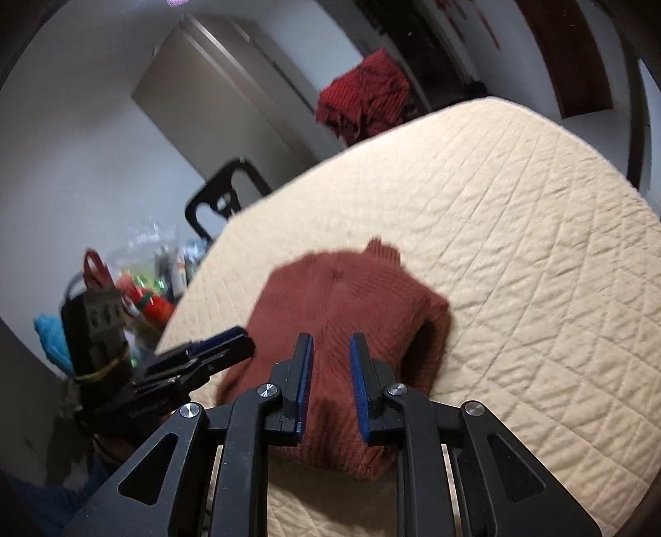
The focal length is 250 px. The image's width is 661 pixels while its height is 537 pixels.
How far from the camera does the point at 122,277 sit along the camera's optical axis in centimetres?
67.5

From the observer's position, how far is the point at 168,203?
1048 mm

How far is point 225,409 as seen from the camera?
0.258 ft

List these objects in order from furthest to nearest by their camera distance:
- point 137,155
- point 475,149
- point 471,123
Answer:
1. point 137,155
2. point 471,123
3. point 475,149

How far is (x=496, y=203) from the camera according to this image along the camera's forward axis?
19.4 cm

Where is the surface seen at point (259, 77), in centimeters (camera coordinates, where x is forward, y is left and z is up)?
(89.6, 32.9, 95.2)

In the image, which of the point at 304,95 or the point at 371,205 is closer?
the point at 371,205

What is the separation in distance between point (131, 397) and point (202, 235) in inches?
39.39

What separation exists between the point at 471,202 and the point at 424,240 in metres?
0.066

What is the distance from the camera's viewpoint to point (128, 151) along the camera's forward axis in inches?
33.43

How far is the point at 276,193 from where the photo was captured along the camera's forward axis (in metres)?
0.663

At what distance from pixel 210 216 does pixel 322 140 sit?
28.14 inches

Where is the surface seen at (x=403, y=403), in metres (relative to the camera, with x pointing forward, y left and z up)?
(0.073, -0.024, -0.041)

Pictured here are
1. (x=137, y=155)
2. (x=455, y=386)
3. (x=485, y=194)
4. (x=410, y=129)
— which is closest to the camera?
(x=455, y=386)

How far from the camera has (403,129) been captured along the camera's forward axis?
46.8 cm

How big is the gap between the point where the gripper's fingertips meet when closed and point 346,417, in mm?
40

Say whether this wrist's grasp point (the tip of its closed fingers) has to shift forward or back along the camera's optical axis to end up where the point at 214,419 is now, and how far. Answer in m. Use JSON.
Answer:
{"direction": "back", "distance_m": 0.057}

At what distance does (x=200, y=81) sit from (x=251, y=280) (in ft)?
3.737

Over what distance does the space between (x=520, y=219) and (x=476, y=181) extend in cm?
8.4

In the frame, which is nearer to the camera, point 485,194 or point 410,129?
point 485,194

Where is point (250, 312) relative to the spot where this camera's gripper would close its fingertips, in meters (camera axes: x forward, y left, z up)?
(0.193, 0.105, -0.009)

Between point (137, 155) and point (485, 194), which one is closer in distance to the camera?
point (485, 194)

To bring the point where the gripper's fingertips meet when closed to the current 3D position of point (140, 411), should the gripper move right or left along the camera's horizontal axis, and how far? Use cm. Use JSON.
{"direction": "left", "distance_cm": 9.9}

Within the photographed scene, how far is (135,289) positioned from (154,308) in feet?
0.257

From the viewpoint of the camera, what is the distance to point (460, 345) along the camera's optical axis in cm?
14.3

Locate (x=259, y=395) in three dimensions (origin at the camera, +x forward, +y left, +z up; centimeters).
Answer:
(8.0, 2.4, -4.2)

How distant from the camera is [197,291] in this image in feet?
1.682
